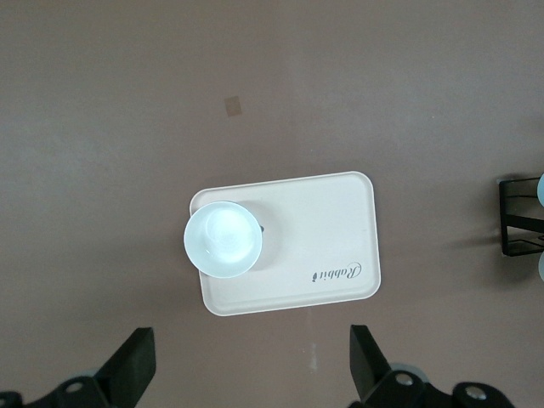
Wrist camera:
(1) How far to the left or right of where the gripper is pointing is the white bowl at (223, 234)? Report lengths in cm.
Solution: left by 7.4 cm
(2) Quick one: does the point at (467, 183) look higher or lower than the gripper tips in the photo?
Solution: higher
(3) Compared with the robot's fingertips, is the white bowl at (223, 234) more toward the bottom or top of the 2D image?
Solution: top
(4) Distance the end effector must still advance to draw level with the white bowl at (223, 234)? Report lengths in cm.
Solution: 37.8 cm
